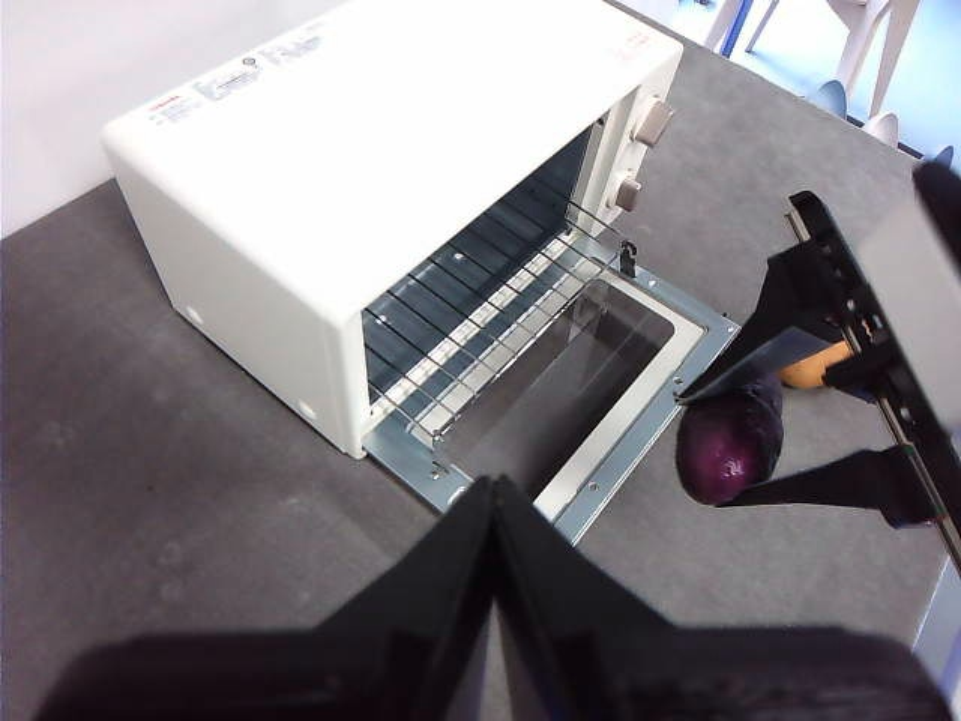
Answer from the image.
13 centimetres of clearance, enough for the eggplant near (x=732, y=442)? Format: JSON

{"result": true}

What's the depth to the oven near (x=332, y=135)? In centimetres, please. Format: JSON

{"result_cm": 41.6}

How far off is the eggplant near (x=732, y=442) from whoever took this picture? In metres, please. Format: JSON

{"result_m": 0.306}

